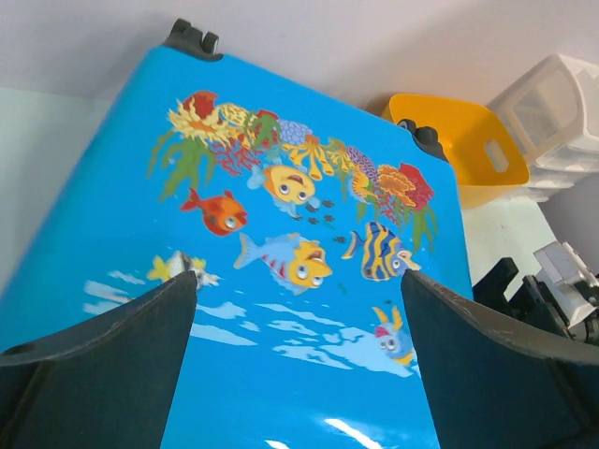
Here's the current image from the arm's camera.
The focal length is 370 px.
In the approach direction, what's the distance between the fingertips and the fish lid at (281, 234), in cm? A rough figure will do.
11 cm

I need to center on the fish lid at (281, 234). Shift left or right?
Left

